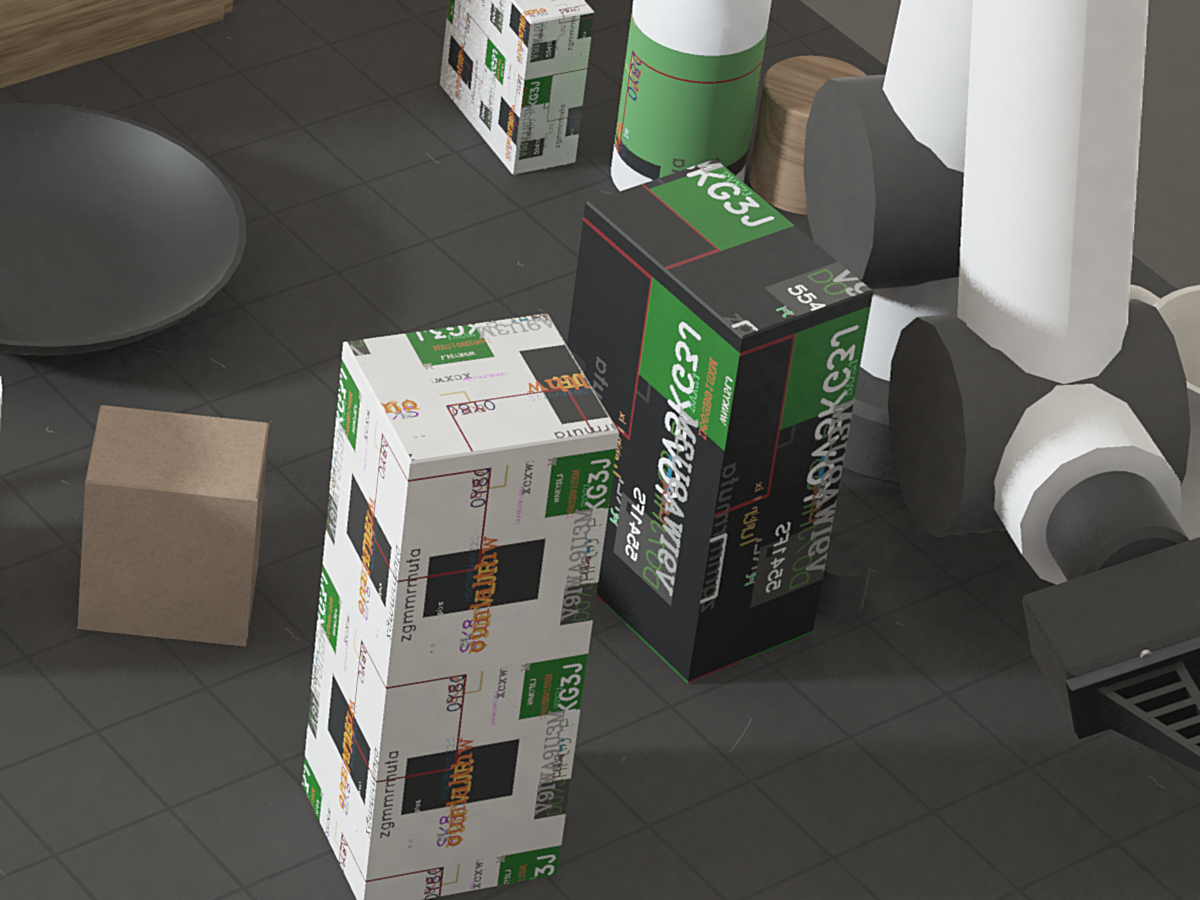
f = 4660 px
Query: From where this photo was taken, how far away is the box seen at column 172, row 525?
Result: 1.71 meters
Query: Tell me how far into the scene pixel column 383, row 640 sits, measured from the camera.
Result: 1.57 meters
Query: What's the depth of pixel column 1018, row 896 in this frame?
Result: 1.68 meters
Query: what is distance of pixel column 1104, row 561 to the camera
Result: 1.68 meters
Query: What's the camera depth reading for pixel column 1130, row 480?
Result: 1.70 meters
